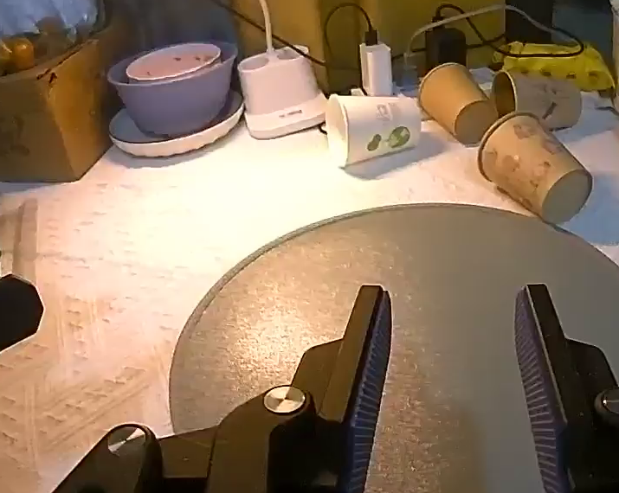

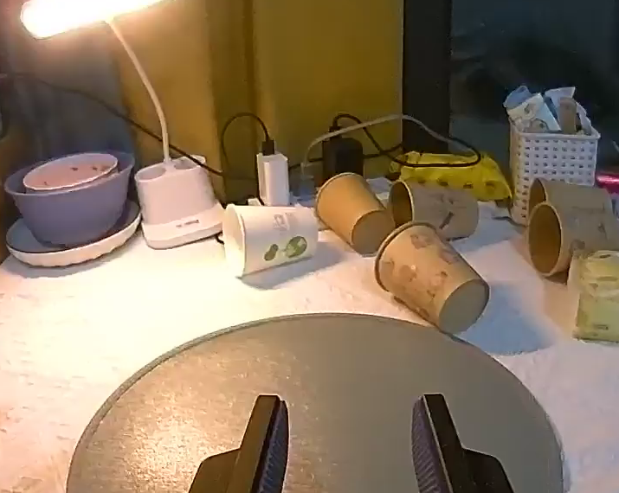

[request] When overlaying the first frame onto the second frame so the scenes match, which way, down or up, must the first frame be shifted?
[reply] down
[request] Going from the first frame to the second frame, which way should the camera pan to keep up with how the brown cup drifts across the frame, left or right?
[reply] left
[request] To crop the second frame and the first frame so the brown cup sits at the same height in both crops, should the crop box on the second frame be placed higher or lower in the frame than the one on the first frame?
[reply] lower
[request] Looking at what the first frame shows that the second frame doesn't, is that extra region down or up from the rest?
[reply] down
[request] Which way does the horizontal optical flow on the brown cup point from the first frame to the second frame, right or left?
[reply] left
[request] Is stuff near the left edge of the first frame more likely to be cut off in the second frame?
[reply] yes
